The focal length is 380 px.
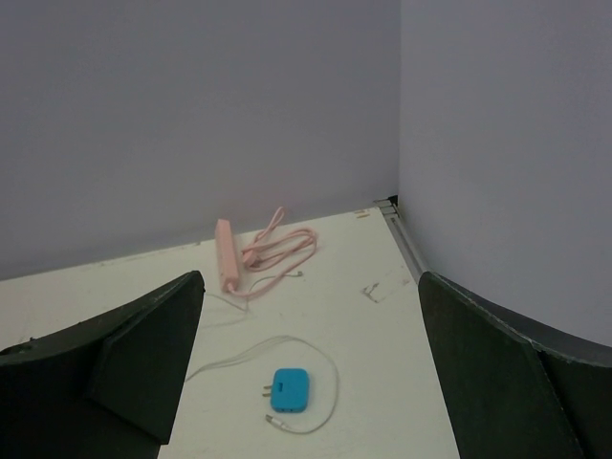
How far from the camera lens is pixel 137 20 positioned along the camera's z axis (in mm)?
633

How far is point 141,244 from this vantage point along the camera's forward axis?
92.9cm

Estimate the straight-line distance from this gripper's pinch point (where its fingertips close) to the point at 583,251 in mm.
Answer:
353

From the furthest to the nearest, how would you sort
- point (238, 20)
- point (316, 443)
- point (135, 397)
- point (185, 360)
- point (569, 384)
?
point (238, 20) > point (316, 443) > point (185, 360) > point (135, 397) > point (569, 384)

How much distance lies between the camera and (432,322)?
0.438ft

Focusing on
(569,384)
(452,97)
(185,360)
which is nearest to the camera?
(569,384)

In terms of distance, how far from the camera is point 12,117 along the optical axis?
0.701 metres

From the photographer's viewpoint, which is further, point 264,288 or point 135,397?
point 264,288

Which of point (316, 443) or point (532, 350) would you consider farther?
point (316, 443)

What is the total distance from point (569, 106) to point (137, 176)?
779 millimetres

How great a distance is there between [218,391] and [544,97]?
60.1cm

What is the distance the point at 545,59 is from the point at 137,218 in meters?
0.834

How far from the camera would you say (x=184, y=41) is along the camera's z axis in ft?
2.181

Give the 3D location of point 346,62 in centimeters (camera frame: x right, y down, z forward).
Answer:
(6.4, -33.8, 73.1)

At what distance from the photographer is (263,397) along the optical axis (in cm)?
58.8

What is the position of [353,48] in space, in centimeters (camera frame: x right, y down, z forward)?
(7.6, -35.8, 71.6)

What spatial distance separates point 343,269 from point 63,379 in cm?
71.9

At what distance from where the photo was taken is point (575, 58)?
13.64 inches

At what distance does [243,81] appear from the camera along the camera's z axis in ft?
2.375

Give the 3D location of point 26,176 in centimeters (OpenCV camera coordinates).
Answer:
(-60.2, -12.4, 77.9)

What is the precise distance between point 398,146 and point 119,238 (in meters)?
0.704

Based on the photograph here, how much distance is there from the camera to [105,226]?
88.1cm

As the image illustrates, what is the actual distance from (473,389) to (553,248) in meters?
0.388

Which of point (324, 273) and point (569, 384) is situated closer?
point (569, 384)

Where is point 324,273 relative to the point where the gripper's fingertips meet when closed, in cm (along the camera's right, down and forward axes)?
(2.4, 5.9, 62.7)

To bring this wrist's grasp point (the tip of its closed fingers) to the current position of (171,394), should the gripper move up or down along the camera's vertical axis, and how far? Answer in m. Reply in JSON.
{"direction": "down", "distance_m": 0.032}

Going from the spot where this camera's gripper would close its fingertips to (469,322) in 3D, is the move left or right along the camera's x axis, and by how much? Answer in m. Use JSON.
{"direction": "right", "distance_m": 0.044}
